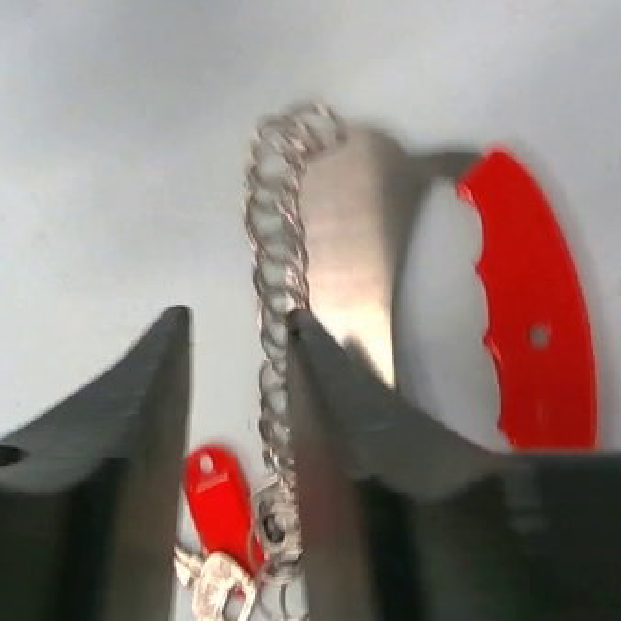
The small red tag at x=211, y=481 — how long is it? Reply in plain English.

Best guess, 0.039 metres.

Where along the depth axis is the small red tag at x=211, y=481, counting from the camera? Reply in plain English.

The small red tag at x=211, y=481 sits about 0.241 metres away.

